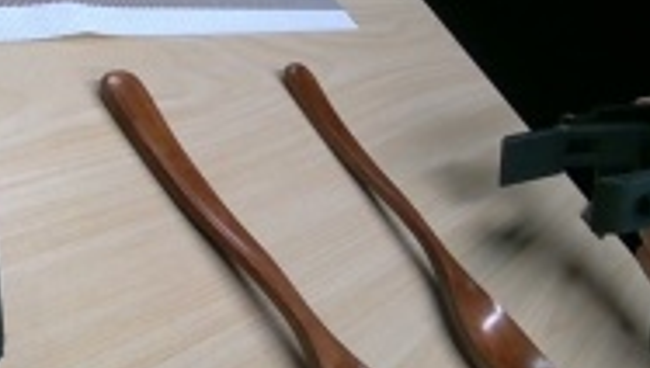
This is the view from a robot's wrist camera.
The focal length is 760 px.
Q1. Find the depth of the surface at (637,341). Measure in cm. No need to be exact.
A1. It's roughly 45 cm from the lens.

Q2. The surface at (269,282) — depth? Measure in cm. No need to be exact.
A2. It's roughly 23 cm from the lens.

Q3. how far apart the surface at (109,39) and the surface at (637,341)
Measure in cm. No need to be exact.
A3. That's roughly 34 cm.

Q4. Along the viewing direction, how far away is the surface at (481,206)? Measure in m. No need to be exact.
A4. The camera is 0.41 m from the surface at (481,206).

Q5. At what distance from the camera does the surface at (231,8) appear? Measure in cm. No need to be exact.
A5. The surface at (231,8) sits about 35 cm away.

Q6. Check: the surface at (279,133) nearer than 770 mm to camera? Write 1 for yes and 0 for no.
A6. 1

